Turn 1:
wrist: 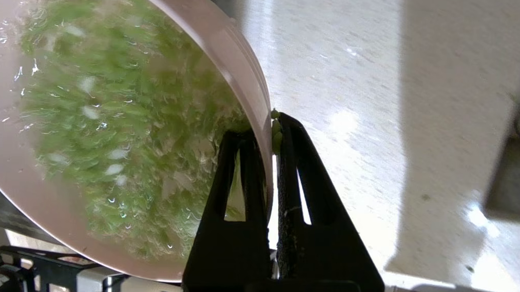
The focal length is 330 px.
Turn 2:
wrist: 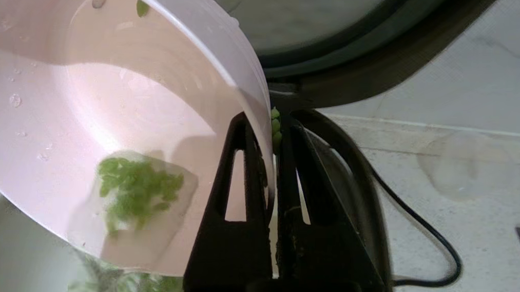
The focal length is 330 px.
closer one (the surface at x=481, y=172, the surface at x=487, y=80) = surface at x=487, y=80
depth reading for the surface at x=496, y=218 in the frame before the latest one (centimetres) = 35.4
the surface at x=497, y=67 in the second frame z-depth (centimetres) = 34.8
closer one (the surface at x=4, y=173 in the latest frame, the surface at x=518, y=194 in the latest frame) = surface at x=4, y=173 in the latest frame
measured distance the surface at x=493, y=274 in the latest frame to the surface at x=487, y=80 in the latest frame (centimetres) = 20.4
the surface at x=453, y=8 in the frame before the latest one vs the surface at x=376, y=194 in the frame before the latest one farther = surface at x=376, y=194 in the frame before the latest one
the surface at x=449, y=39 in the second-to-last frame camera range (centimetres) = 30.3
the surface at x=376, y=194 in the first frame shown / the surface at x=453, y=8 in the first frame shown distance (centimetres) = 19.5
